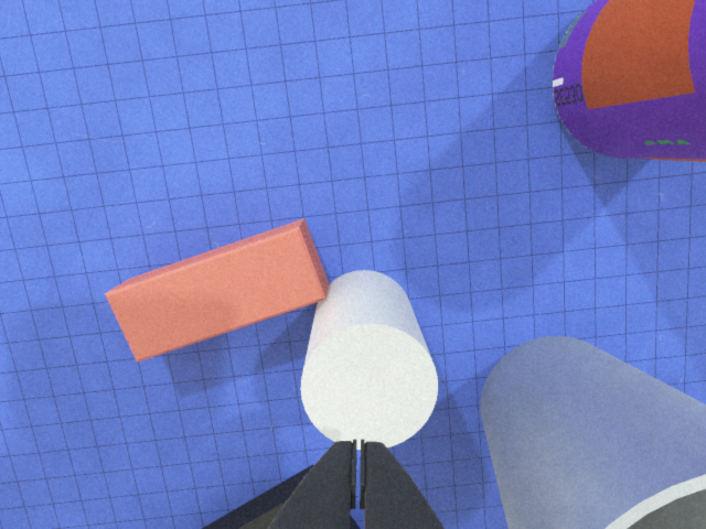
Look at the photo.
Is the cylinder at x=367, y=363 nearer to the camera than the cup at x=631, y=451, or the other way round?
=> cup
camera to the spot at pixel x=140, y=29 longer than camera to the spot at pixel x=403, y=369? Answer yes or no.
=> Yes
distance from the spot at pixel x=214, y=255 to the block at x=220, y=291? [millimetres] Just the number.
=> 12
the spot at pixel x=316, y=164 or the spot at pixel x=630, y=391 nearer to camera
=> spot at pixel x=630, y=391
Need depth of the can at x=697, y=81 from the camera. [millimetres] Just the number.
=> 100
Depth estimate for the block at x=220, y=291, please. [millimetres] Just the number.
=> 164
